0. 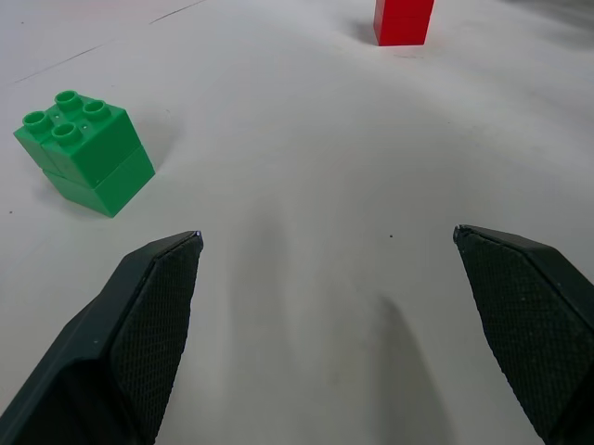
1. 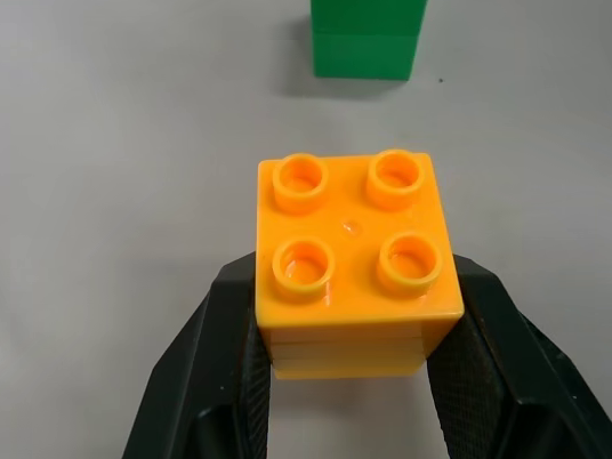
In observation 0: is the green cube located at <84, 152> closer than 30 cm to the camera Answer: yes
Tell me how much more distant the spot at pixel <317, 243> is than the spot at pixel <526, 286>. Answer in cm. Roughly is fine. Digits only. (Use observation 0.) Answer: 7
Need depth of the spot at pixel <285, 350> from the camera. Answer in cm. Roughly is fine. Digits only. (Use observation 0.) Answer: 12
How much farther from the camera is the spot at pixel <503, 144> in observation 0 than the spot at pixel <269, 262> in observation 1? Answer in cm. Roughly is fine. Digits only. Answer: 10
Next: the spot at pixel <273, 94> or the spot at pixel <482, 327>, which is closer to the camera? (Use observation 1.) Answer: spot at pixel <482, 327>
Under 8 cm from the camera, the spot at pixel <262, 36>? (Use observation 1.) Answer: no
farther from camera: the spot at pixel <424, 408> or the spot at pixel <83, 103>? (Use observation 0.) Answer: spot at pixel <83, 103>
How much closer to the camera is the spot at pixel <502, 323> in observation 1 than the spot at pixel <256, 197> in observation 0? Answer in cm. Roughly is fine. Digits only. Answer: 10
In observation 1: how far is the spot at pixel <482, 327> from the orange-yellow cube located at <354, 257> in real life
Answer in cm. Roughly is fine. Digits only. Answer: 2
